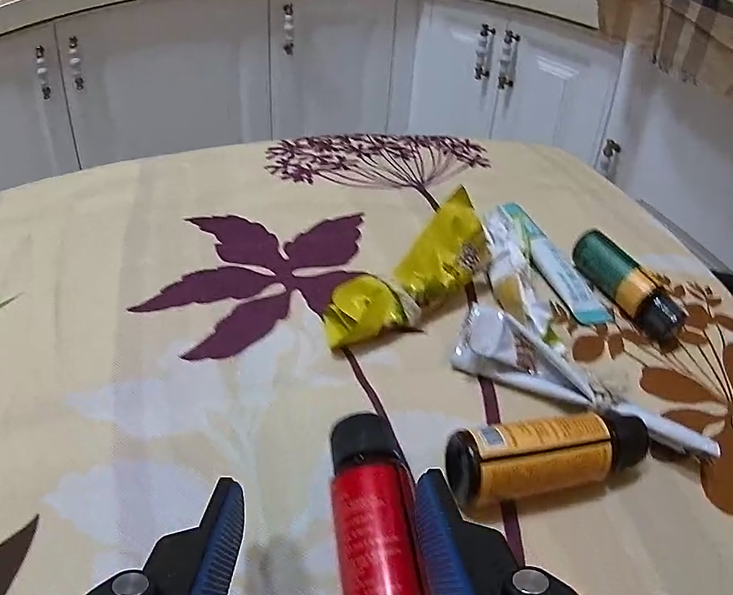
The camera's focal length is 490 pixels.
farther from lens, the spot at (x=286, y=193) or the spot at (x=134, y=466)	the spot at (x=286, y=193)
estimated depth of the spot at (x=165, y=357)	17.8 cm
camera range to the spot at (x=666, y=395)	18.3 cm
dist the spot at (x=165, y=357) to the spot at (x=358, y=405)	7.8 cm
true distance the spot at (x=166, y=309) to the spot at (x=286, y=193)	11.8 cm
